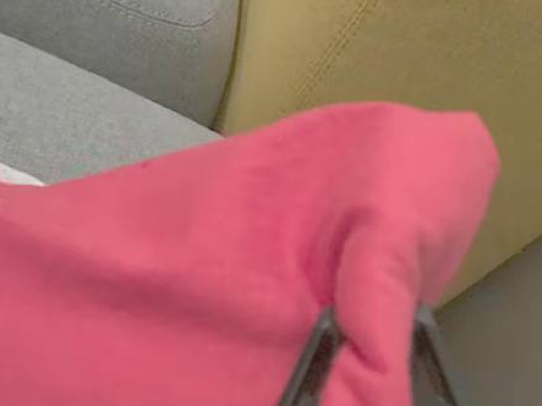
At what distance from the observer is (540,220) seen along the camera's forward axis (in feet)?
1.65

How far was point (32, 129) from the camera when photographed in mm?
313

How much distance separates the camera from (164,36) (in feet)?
1.61

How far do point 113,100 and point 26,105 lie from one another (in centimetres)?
6.2

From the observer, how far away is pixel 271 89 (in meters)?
0.49

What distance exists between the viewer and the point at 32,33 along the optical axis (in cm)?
45.1

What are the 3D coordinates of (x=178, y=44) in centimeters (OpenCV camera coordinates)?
(-6.9, -12.0, 49.7)

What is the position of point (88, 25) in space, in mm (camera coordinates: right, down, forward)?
(-125, -123, 461)

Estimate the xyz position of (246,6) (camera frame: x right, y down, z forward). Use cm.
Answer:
(-2.0, -18.1, 59.3)

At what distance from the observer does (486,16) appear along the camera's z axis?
385 mm

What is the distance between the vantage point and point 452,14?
15.33 inches

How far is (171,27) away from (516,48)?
259mm

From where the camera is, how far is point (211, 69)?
519mm

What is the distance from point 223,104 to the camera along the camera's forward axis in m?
0.54
